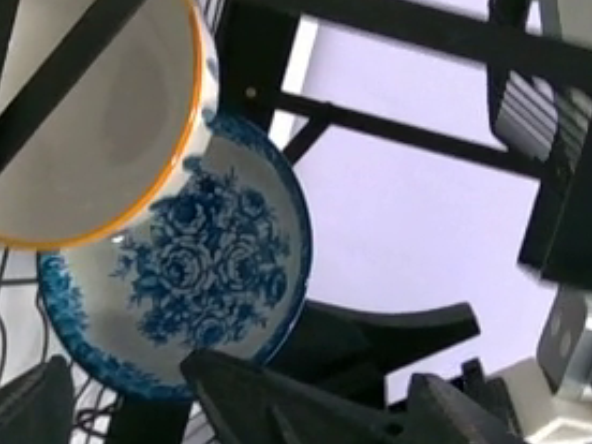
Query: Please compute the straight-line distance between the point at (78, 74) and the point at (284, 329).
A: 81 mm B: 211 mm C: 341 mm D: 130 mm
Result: D: 130 mm
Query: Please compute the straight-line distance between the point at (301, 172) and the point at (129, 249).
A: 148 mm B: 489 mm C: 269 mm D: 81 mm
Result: B: 489 mm
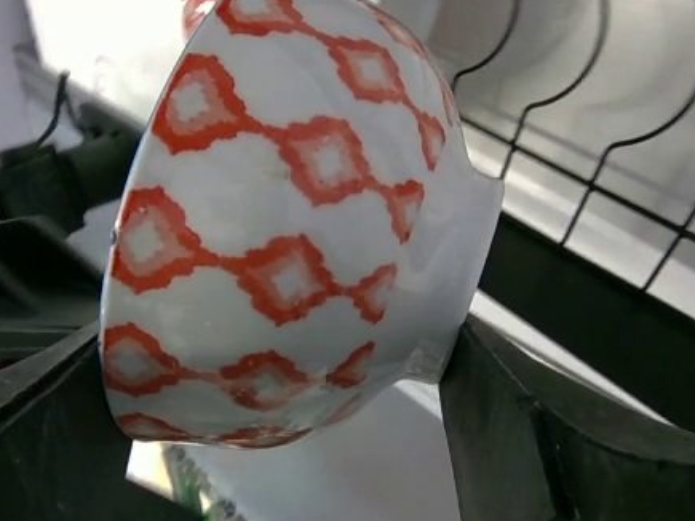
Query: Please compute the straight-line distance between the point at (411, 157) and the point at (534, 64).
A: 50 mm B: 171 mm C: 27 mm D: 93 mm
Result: B: 171 mm
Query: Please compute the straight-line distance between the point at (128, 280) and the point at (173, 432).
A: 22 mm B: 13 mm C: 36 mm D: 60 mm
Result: C: 36 mm
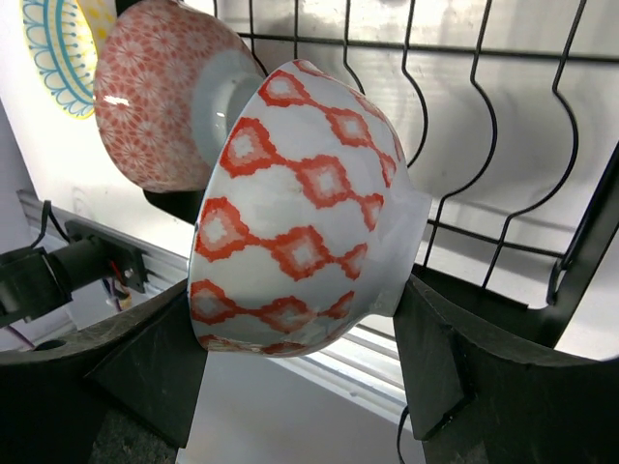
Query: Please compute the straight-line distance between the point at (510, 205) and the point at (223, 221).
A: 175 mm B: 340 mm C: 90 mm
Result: A: 175 mm
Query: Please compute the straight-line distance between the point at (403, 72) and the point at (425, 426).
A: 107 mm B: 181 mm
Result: B: 181 mm
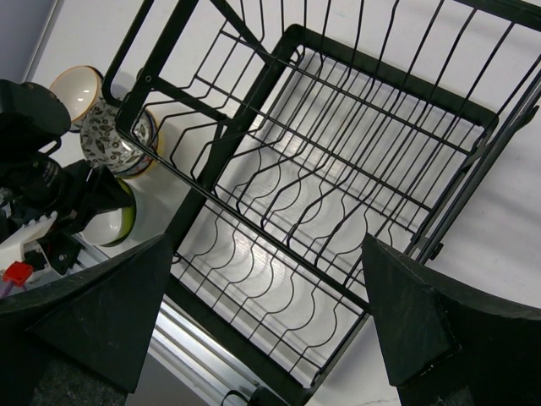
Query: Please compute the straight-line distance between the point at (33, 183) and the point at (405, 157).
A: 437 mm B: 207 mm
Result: A: 437 mm
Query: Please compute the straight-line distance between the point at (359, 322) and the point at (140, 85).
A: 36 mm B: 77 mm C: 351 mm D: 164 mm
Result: C: 351 mm
